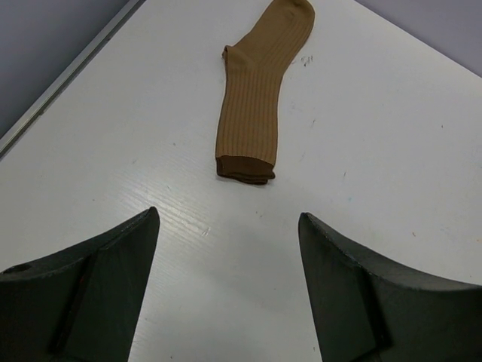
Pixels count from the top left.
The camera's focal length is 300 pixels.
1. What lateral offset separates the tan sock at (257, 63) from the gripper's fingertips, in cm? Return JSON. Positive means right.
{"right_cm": 2.6}
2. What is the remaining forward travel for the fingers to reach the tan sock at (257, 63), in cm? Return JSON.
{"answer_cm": 31.8}
